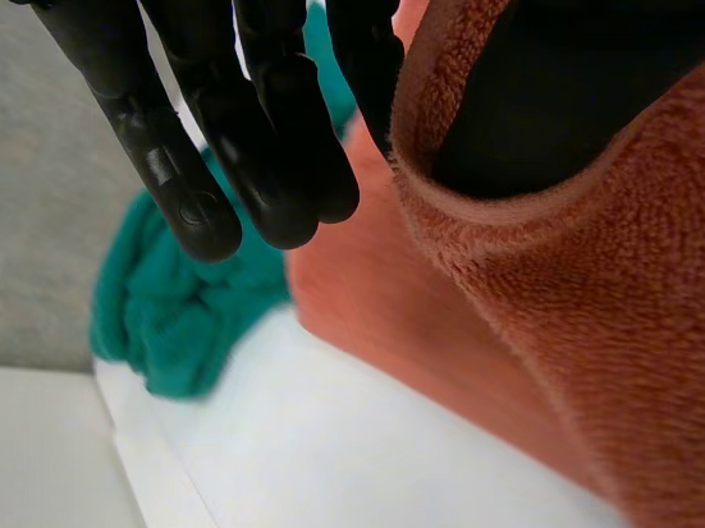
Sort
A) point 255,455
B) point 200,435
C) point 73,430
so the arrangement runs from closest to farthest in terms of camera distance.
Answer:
point 255,455
point 200,435
point 73,430

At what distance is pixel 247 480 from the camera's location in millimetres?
327

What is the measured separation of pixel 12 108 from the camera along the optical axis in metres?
0.532

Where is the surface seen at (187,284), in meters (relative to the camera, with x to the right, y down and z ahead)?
(-0.115, 0.014, 0.349)

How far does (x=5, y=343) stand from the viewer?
0.595 m

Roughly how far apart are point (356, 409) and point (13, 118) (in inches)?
20.27

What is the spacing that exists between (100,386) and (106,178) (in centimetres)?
25.7

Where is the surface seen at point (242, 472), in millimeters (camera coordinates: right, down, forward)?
(-73, 138, 332)

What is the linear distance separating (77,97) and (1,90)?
72 mm

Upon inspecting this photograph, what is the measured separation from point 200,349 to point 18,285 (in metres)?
0.376

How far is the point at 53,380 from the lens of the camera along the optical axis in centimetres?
60.7

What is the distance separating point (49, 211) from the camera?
0.582 meters

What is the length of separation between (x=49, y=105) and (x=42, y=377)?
0.324 m

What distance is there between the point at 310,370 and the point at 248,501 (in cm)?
9.8

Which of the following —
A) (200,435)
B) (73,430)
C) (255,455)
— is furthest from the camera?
(73,430)

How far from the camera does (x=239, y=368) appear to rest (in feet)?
1.169

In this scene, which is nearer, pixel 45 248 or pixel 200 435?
pixel 200 435

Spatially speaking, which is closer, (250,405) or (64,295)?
(250,405)

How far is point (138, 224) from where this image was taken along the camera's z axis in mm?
384

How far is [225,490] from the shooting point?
343 millimetres

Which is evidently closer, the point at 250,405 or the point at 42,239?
the point at 250,405

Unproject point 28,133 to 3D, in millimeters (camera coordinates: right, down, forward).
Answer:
(-361, -146, 547)

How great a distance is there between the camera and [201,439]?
1.248ft
